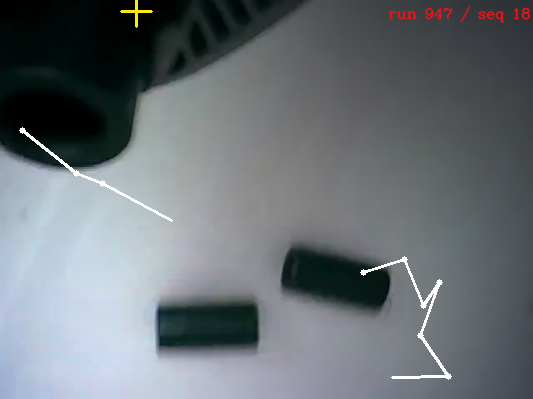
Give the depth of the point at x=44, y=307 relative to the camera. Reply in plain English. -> The point at x=44, y=307 sits about 26.4 cm away.
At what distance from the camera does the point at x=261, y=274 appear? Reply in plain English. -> Maybe 27.8 cm.
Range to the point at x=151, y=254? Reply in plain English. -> Close to 28.0 cm.
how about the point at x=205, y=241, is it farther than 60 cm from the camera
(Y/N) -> N
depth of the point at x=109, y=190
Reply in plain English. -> Looks like 29.8 cm.
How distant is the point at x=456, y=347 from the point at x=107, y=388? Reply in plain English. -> Best guess: 23.7 cm.
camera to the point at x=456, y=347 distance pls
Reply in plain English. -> Roughly 26.5 cm.
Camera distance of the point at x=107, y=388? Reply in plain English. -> It's 24.6 cm away.
